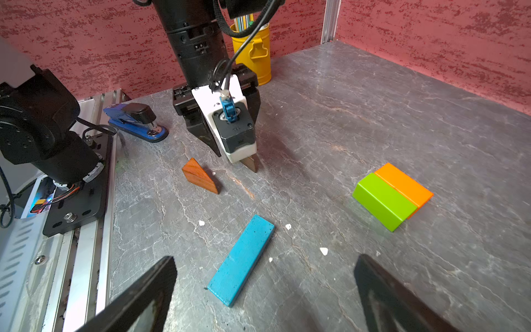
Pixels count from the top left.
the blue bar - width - 30 millimeters
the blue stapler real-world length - 131 millimeters
